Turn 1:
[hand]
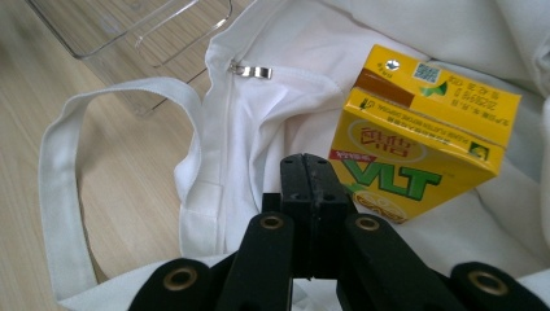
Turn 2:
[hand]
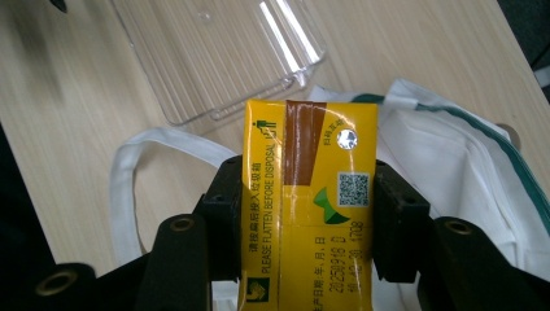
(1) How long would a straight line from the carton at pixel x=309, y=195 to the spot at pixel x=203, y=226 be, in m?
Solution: 0.031 m
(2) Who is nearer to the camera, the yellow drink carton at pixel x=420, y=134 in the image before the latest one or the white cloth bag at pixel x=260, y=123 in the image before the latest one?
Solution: the yellow drink carton
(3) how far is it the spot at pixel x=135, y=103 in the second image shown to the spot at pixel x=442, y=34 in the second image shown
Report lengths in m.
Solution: 0.376 m
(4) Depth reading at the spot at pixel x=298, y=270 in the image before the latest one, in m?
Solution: 0.076 m
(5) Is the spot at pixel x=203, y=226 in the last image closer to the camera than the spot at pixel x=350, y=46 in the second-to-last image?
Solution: yes
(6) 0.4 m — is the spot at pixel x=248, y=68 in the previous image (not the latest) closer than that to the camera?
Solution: yes
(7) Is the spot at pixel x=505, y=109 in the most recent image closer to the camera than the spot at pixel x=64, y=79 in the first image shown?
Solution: no
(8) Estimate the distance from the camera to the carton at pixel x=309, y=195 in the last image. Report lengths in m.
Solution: 0.081 m
